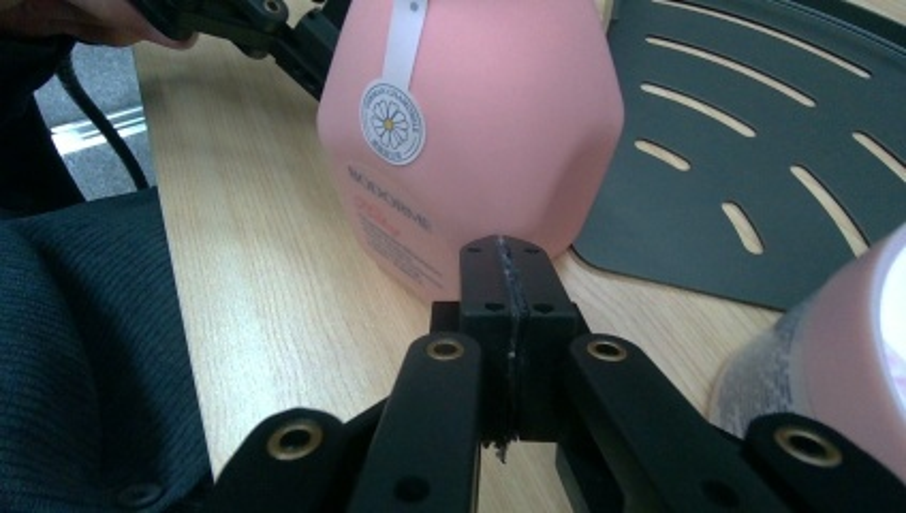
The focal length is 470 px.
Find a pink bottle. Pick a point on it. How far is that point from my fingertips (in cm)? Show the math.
Where the fingertips would meet: pixel (488, 291), depth ≈ 11.2 cm
Pink bottle: pixel (471, 116), depth ≈ 11.7 cm
Ahead = object depth - fingertip depth = 11.7 - 11.2 = 0.5 cm
Right of the fingertips ≈ -0.4 cm
Down from the fingertips ≈ -4.4 cm
Straight-line distance = sqrt(ahead^2 + right^2 + down^2) = sqrt(0.5^2 + (-0.4)^2 + (-4.4)^2) = 4.4 cm
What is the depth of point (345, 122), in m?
0.131
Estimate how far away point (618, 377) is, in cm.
6.7
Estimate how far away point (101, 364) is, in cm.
18.3
